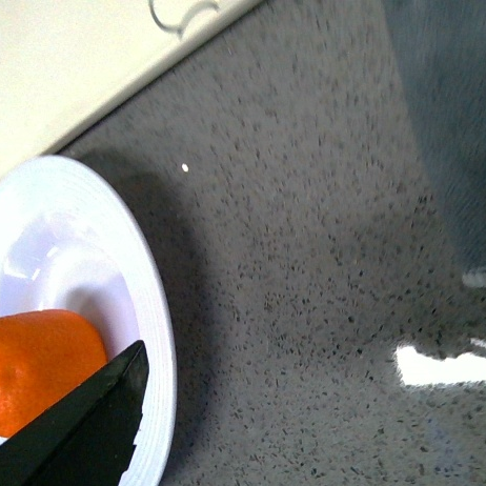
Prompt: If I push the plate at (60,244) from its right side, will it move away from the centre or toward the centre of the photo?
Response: Away from the centre.

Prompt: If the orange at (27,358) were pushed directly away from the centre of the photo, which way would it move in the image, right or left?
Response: Left.

